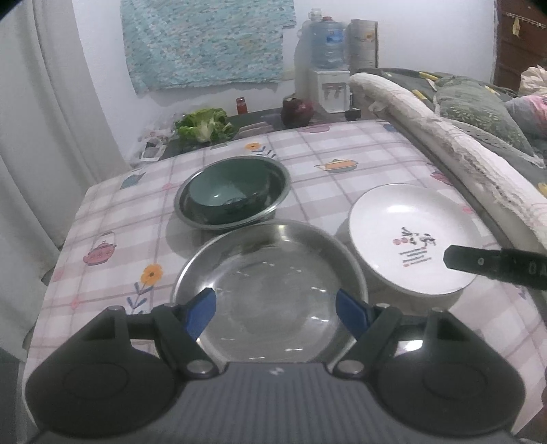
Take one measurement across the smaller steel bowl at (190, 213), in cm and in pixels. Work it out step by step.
Real span ~ 16.7 cm
Opposite edges: (175, 208), (289, 178)
Apparent span = sqrt((289 - 175)**2 + (208 - 178)**2) = 118 px
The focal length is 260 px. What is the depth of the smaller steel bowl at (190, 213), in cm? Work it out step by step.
Depth = focal length * real span / apparent span = 260 * 16.7 / 118 = 36.8 cm
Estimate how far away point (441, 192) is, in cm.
36.9
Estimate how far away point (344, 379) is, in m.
0.055
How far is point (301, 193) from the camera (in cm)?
40.2
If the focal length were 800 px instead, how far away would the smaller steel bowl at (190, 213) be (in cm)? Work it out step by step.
Depth = focal length * real span / apparent span = 800 * 16.7 / 118 = 113.2 cm
